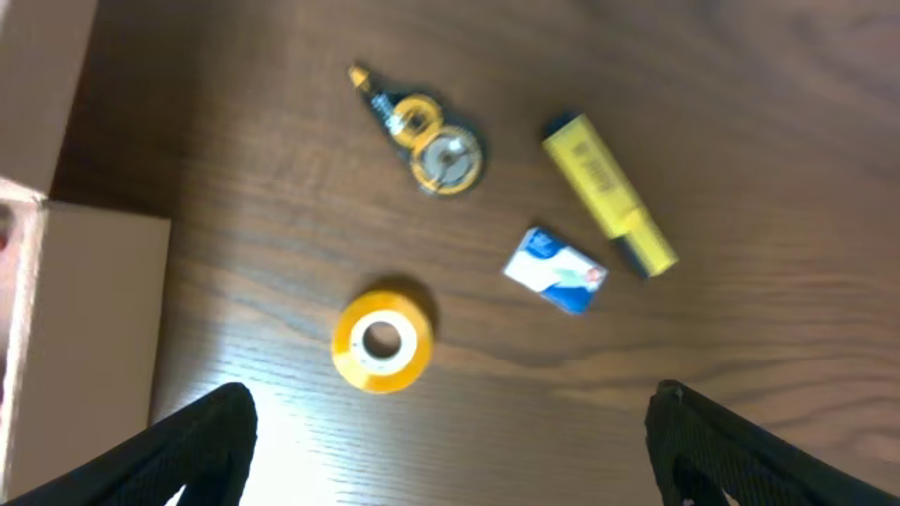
The gap between the jaw tips and the small blue-and-white packet seen at (557, 270) is about 18.8 cm.
Ignoring sideways offset, the yellow tape roll seen at (380, 342) is ahead of the fingertips along the gripper's axis by 15.2 cm.
The axial distance from the jaws to the yellow highlighter seen at (606, 196) is 19.2 cm.
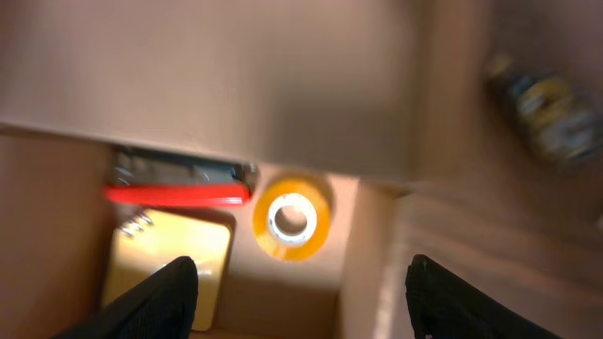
The gap between the jaw tips and the yellow notepad seen at (185, 239) is about 15.4 cm.
Ignoring sideways offset, the yellow tape roll seen at (293, 218) is ahead of the fingertips along the gripper's axis by 12.4 cm.
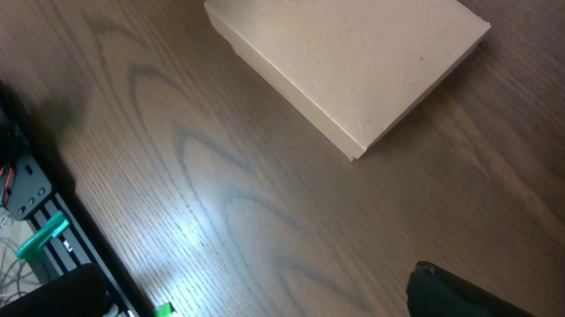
The gap between the jaw tips and the container seen at (352, 63) is about 21.6 cm.
Ignoring sideways offset, the green clip seen at (38, 237) is ahead of the fingertips along the gripper's axis by 23.9 cm.
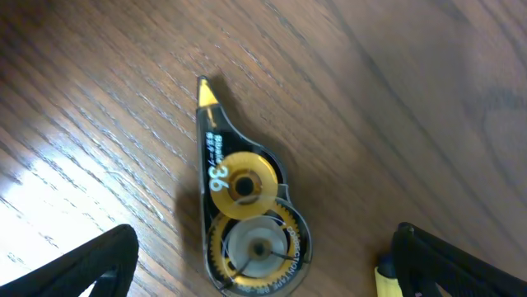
The gap between the jaw tips and the correction tape dispenser seen at (243, 215) is about 2.2 cm.
